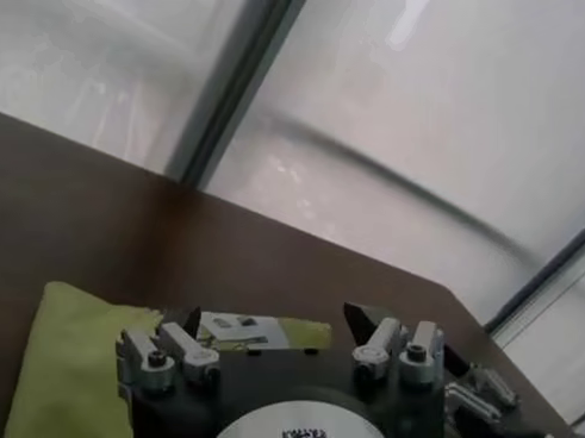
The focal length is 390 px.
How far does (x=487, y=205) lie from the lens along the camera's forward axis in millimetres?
1069

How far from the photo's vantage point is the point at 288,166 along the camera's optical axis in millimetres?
866

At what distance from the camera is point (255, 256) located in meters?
0.58

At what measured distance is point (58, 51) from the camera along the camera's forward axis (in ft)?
2.05

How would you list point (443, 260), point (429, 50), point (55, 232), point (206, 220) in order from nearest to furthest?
1. point (55, 232)
2. point (206, 220)
3. point (429, 50)
4. point (443, 260)

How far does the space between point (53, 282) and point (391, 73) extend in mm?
732

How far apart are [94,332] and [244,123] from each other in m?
0.56

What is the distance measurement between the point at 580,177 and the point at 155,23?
1.12m

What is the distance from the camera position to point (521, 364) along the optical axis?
1.45 m

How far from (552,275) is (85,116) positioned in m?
1.33

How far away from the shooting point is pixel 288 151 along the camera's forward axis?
849 millimetres

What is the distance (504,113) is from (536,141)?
5.37 inches

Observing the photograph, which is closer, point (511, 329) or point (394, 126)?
point (394, 126)

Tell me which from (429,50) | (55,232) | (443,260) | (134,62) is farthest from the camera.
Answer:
(443,260)

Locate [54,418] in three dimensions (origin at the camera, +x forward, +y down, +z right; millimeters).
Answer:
(255, 138, -165)

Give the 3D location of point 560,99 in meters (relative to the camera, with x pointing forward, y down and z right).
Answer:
(0.965, -0.280, 0.625)

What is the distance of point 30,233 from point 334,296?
1.367 feet

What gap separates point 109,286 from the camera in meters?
0.38

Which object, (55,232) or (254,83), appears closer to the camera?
(55,232)

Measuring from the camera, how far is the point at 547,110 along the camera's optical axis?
3.183 ft

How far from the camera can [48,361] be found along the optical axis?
283mm

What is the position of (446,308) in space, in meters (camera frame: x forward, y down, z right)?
(0.824, 0.183, 0.312)
